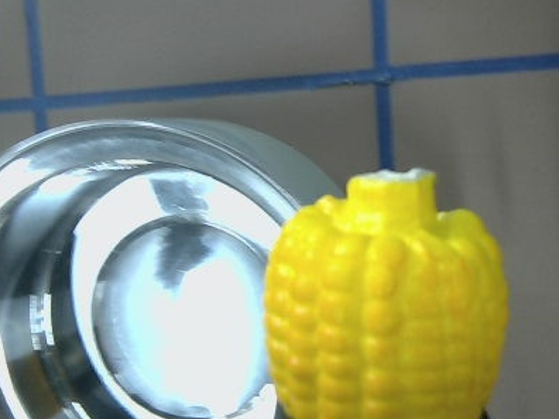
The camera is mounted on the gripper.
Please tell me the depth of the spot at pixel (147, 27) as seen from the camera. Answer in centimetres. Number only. 44.9
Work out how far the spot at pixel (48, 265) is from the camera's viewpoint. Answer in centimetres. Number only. 41.3
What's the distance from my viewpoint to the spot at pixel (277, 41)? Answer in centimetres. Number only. 43.2
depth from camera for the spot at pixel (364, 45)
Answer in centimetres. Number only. 42.0
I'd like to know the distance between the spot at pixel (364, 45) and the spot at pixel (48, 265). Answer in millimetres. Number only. 241
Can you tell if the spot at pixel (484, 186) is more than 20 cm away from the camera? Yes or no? yes
